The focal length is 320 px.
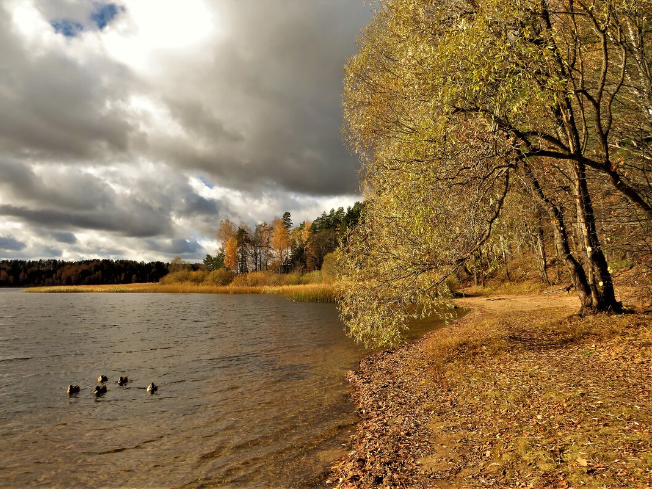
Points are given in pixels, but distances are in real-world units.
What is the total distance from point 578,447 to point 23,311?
55.4m

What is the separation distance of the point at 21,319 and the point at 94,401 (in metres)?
31.1

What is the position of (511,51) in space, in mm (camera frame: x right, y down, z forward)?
(3569, -3698, 6044)

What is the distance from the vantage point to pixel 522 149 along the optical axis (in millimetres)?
6279

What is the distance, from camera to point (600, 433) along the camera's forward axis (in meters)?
5.29

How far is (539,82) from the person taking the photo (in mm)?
6474

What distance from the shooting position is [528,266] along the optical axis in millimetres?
40287

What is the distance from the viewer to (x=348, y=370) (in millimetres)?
12921

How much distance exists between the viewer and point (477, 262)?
29.8ft

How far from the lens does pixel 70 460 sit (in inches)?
283

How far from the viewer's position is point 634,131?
10644mm

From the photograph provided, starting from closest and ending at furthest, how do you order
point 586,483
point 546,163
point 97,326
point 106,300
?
point 586,483, point 546,163, point 97,326, point 106,300

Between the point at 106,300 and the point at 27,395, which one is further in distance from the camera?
the point at 106,300

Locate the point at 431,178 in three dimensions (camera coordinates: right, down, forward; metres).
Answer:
(2.48, -1.54, 7.38)

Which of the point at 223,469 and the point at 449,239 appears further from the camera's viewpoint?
the point at 449,239

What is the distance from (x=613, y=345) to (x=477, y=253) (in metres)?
5.57

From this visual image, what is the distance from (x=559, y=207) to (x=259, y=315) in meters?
26.8

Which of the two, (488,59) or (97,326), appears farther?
(97,326)

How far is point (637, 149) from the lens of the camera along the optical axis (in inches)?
408

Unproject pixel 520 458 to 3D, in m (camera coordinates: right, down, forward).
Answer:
(3.22, 3.53, 5.21)

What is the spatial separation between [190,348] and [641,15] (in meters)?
22.6

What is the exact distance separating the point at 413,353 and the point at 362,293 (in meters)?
6.57

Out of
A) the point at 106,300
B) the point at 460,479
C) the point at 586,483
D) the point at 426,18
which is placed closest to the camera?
the point at 586,483
